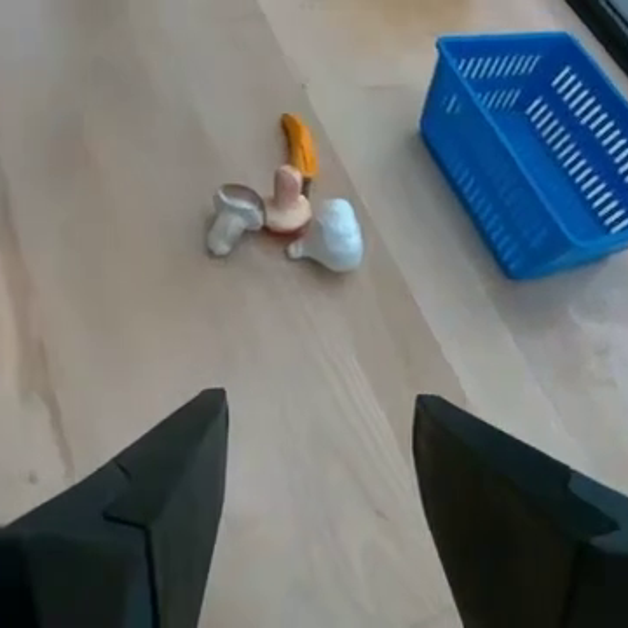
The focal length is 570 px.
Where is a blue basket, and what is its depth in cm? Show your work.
Pixel: (571, 184)
Edges: (463, 196), (623, 99)
Size in pixels = √((623 − 463)² + (196 − 99)²) = 187 px
Real size ≈ 11.8 cm
Distance = focal length × real size / size in pixels = 570 × 11.8 / 187 = 36.0 cm
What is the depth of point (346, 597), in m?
0.227
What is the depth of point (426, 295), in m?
0.310
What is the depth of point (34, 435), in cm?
22.9
